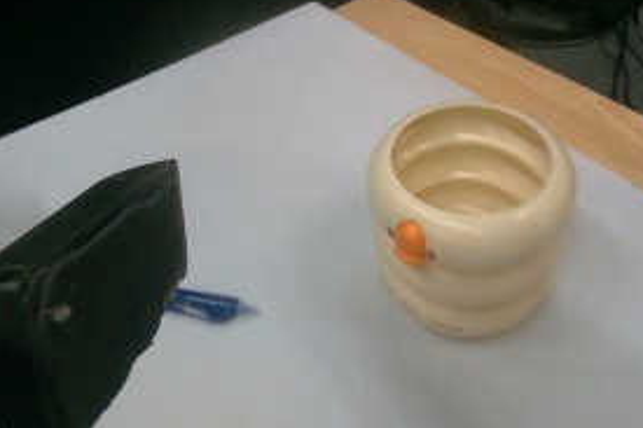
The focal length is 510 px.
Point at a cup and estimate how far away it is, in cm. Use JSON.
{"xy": [471, 164], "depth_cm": 29.2}
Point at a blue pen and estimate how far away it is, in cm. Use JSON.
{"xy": [209, 307], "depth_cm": 30.2}
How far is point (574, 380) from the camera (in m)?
0.263
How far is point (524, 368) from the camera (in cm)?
27.0
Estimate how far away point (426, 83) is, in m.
0.459
